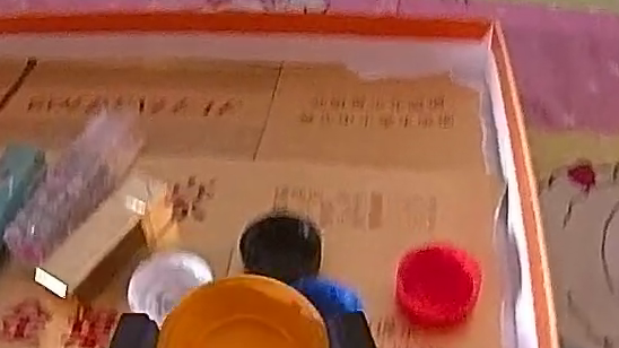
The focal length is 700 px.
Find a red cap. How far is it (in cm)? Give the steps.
Position in the image: (437, 279)
Opposite edges: (395, 285), (479, 285)
Apparent size = 479 − 395 = 84 px
Actual size ≈ 3.1 cm
Depth = focal length × actual size / apparent size = 700 × 3.1 / 84 = 25.8 cm
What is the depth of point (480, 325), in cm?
23.4
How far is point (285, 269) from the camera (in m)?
0.250
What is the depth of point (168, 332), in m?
0.120
